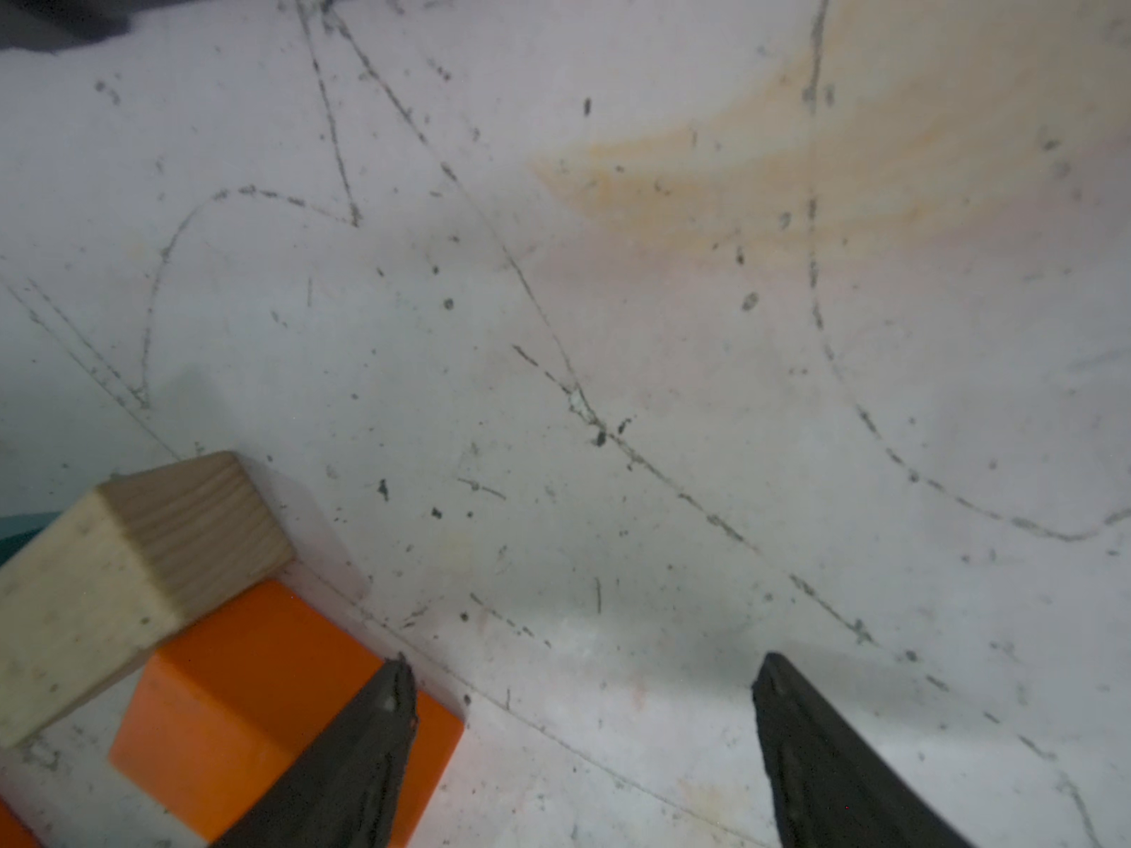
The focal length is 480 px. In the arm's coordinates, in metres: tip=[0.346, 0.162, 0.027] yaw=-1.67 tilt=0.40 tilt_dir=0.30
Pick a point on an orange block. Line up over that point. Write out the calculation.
Orange block: at (236, 697)
Going straight down, the gripper lands at: (590, 652)
Offset right in the picture: about -0.064 m
Offset up in the picture: about 0.001 m
Picture right, in the arm's axes = (cos(yaw), sin(yaw)) = (cos(-1.67), sin(-1.67)) = (-0.099, -0.995)
Picture up, in the arm's axes = (-sin(yaw), cos(yaw)) = (0.995, -0.099)
Move = offset right * picture right + offset up * picture up = -0.064 * (-0.099, -0.995) + 0.001 * (0.995, -0.099) = (0.007, 0.064) m
New position = tip + move = (0.346, 0.162) + (0.007, 0.064) = (0.353, 0.226) m
Length of the move = sqrt(0.007^2 + 0.064^2) = 0.064 m
Lined up to begin with (within 0.02 m)? 0.064 >= 0.02, so no
